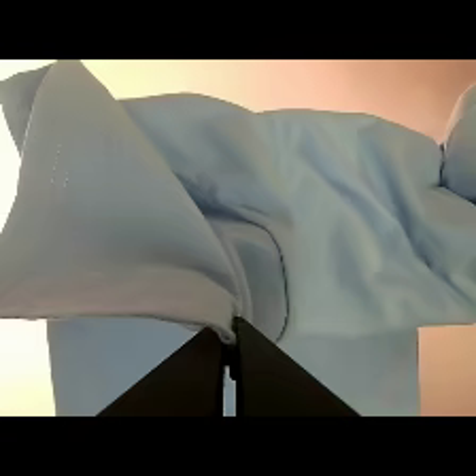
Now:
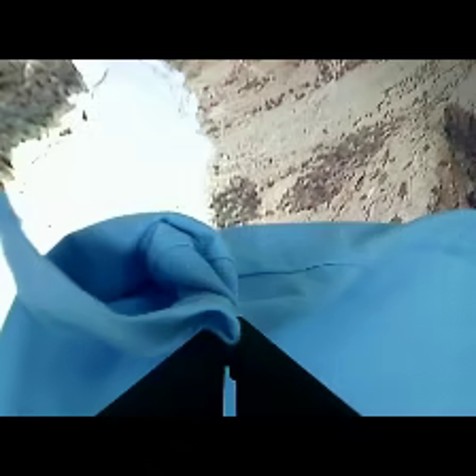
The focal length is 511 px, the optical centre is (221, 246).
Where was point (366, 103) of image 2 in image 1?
out of view
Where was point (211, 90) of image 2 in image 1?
out of view
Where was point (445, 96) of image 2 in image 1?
out of view
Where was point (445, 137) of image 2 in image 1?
out of view
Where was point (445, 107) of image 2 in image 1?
out of view
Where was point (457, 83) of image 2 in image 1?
out of view
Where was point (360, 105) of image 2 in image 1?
out of view
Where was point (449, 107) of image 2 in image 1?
out of view
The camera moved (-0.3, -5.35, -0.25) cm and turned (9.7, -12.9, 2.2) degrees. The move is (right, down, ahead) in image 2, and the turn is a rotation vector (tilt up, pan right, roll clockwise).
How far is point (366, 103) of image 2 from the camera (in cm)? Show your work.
Same point in image 1: out of view, so can't triangulate
Estimated depth ~ 42.8 cm
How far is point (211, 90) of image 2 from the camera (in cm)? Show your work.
Same point in image 1: out of view, so can't triangulate
Estimated depth ~ 38.0 cm
